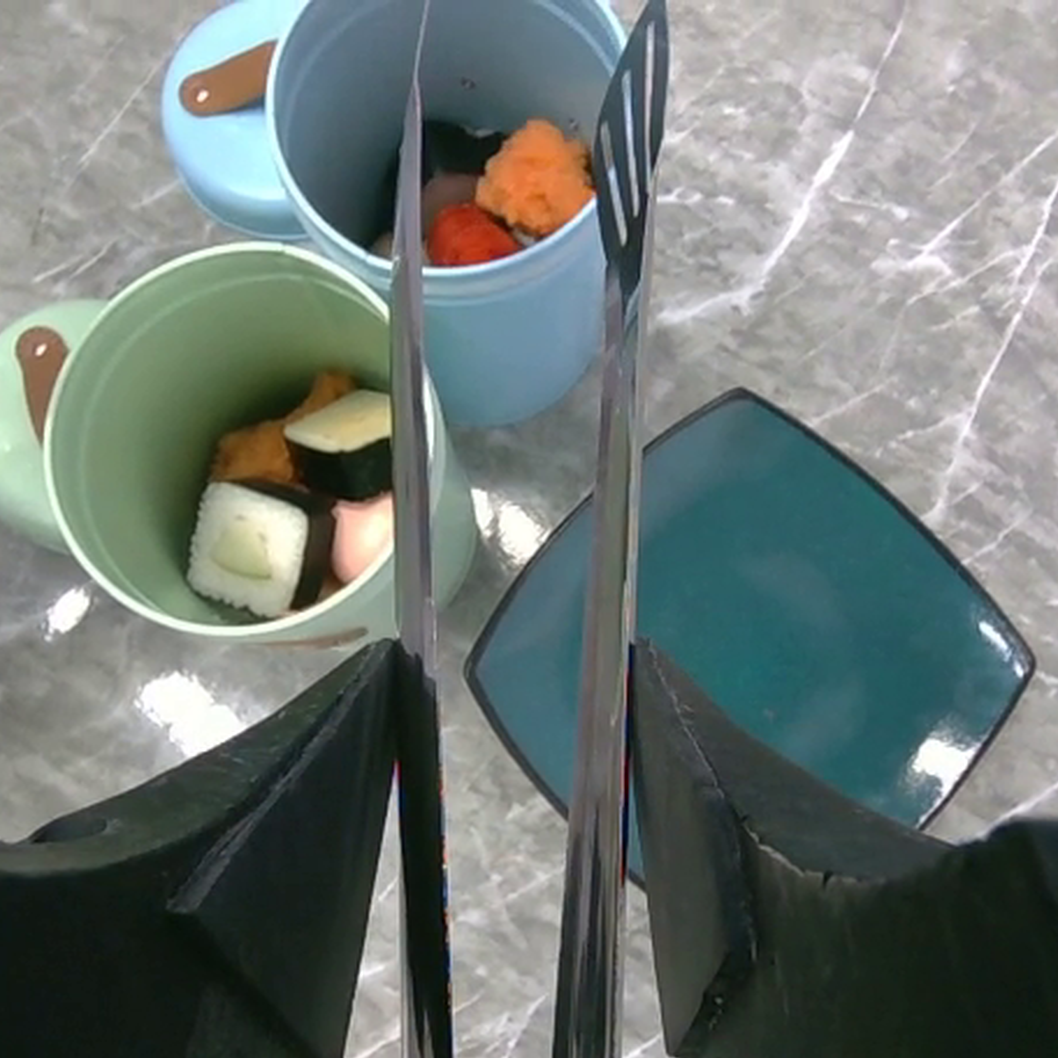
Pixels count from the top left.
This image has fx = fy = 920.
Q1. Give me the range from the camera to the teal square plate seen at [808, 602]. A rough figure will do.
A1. approx. 373 millimeters

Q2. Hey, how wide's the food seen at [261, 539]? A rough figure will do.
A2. approx. 46 millimeters

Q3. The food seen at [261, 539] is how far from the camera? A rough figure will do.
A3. approx. 299 millimeters

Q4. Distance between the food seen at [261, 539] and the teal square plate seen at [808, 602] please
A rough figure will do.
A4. approx. 216 millimeters

